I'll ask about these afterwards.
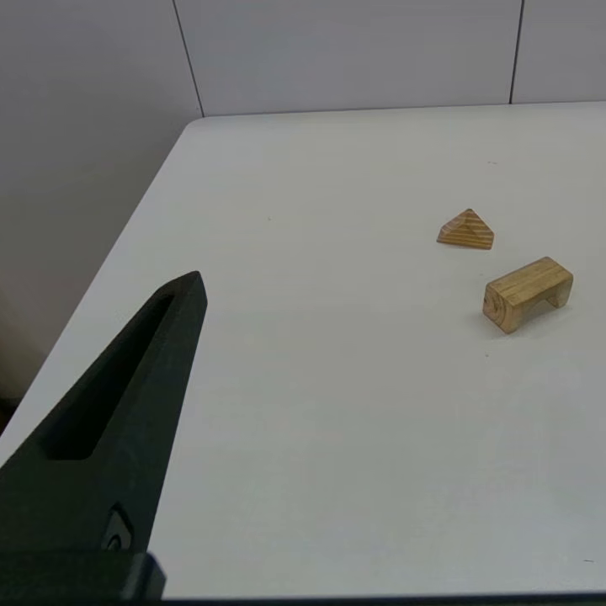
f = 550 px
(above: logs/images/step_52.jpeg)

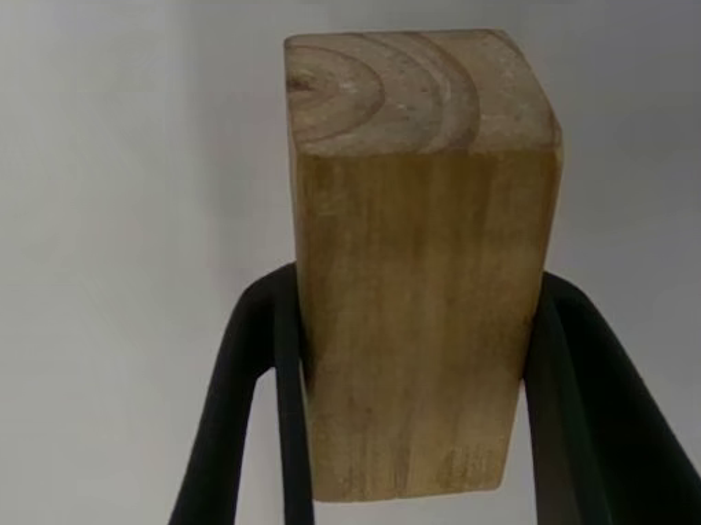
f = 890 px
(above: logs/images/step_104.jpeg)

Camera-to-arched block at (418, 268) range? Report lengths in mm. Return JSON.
{"result_mm": 104}
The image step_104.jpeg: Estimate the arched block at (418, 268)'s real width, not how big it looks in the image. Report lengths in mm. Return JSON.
{"result_mm": 29}
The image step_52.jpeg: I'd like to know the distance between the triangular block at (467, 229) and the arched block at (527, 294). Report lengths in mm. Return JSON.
{"result_mm": 114}
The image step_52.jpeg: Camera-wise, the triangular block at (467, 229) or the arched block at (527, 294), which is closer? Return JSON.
{"result": "arched block"}
